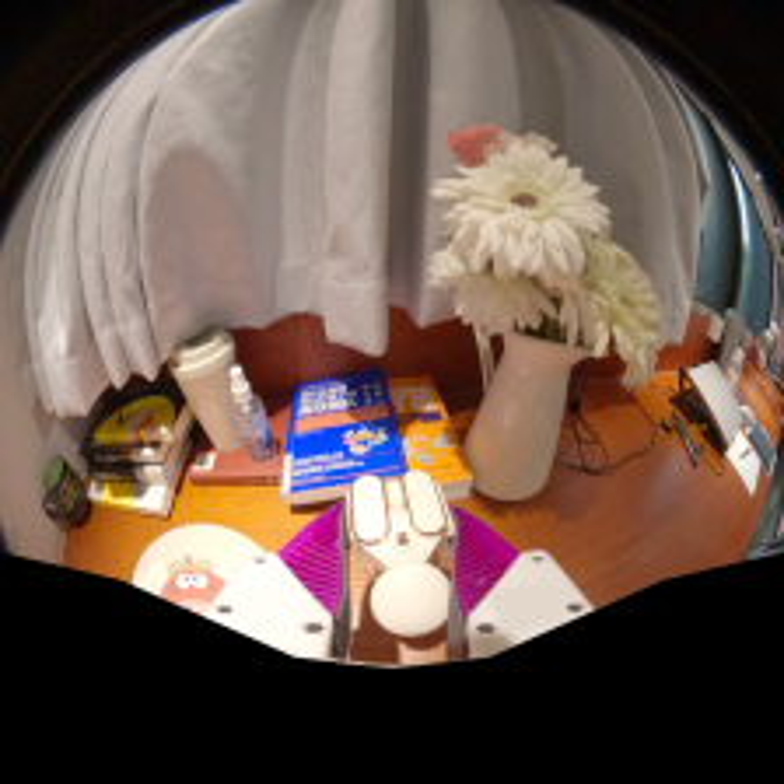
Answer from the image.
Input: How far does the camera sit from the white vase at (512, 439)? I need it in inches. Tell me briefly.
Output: 12.2 in or so.
